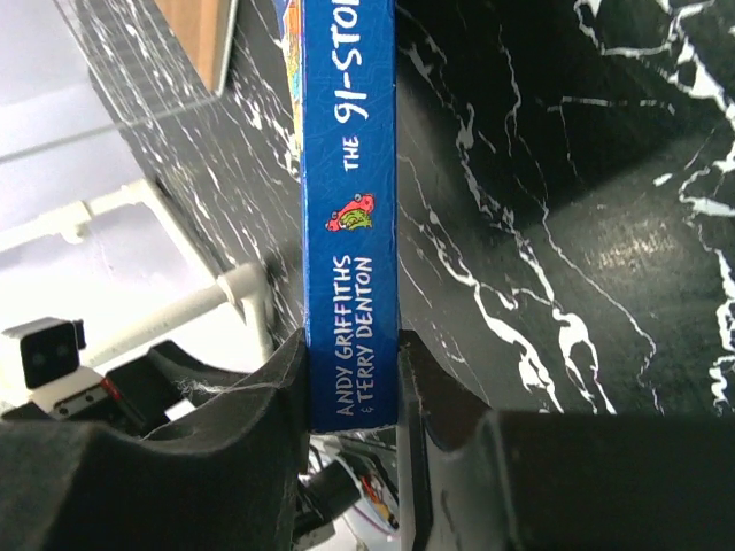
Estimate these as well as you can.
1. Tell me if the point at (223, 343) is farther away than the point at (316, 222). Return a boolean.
True
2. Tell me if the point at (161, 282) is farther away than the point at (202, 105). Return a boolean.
True
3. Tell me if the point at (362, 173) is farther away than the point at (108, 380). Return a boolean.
False
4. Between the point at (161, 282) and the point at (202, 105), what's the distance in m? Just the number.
0.507
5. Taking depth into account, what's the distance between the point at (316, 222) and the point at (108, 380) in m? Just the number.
0.324
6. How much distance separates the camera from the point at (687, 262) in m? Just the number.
0.163
